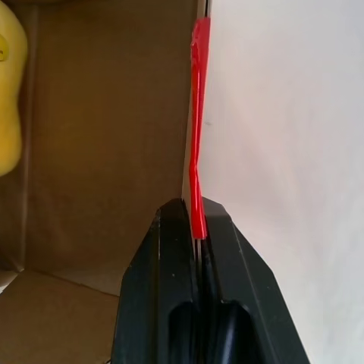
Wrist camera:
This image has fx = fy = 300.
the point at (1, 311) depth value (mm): 144
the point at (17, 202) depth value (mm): 178
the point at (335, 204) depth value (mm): 130
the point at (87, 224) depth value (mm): 168
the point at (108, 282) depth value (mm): 164
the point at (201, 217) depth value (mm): 72
